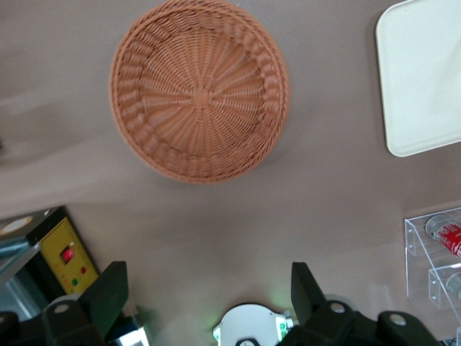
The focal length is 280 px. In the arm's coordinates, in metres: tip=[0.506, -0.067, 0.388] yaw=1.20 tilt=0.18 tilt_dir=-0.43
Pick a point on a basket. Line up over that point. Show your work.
Basket: at (199, 86)
Where the gripper would land: (226, 135)
Error right in the picture ≈ -0.045 m
Error up in the picture ≈ 0.086 m
Picture right, in the arm's axes = (cos(yaw), sin(yaw)) = (cos(1.20), sin(1.20)) = (0.362, 0.932)
Picture up, in the arm's axes = (-sin(yaw), cos(yaw)) = (-0.932, 0.362)
Move = error right * picture right + error up * picture up = -0.045 * (0.362, 0.932) + 0.086 * (-0.932, 0.362) = (-0.096, -0.011) m
New position = tip + move = (0.506, -0.067) + (-0.096, -0.011) = (0.410, -0.078) m
Distance to move = sqrt((-0.096)^2 + (-0.011)^2) = 0.097 m
Lined up already (within 0.02 m)? 0.097 >= 0.02, so no
